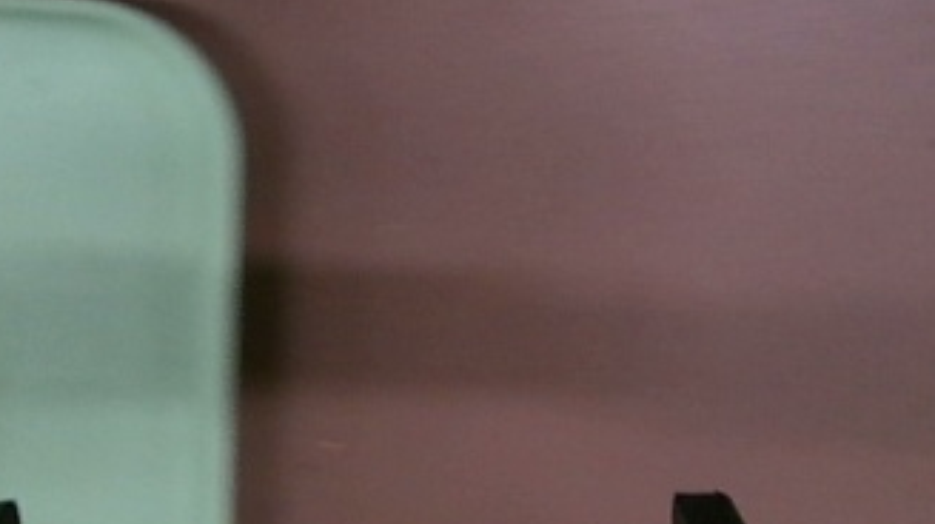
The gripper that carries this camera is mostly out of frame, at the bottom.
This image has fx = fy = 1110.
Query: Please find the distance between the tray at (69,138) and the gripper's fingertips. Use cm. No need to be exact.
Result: The tray at (69,138) lies roughly 12 cm from the fingertips.
